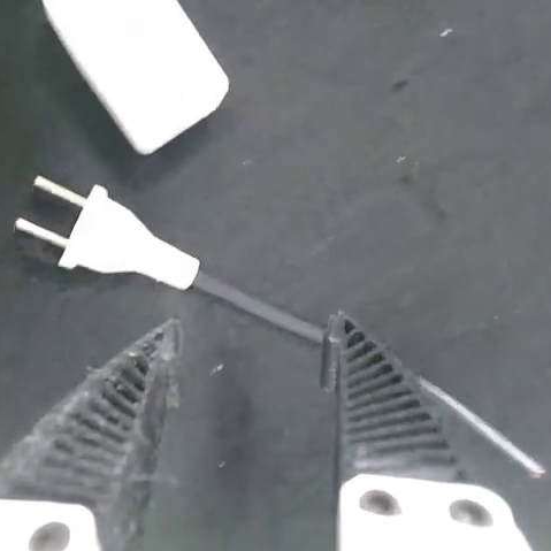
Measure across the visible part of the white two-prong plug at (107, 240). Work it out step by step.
Real span ≈ 2.2 cm
Endpoints: (102, 272), (115, 201)
Span in pixels = √((115 − 102)² + (272 − 201)²) = 72 px
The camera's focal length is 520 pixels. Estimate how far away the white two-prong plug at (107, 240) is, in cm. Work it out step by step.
Distance from the camera = focal length × real span ÷ span in pixels = 520 × 2.2 ÷ 72 = 15.9 cm
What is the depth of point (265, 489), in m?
0.175
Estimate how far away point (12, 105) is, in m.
0.149
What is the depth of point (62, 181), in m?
0.153
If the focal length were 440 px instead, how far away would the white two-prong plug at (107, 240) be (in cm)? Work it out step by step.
Distance from the camera = focal length × real span ÷ span in pixels = 440 × 2.2 ÷ 72 = 13.4 cm
